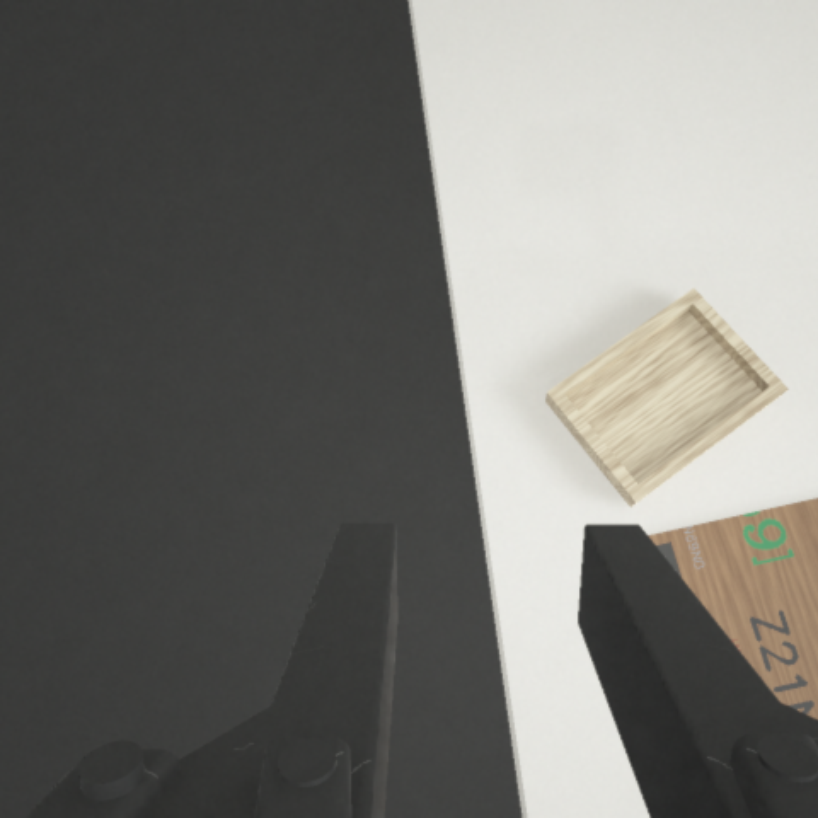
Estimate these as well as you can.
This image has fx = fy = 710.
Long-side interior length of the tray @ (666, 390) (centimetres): 7.2 cm
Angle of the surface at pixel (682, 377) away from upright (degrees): 90°
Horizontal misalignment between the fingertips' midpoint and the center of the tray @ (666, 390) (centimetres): 11.7 cm
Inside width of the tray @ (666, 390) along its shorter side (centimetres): 4.9 cm
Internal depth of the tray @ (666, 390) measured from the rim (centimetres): 0.8 cm
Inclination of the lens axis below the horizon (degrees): 71°
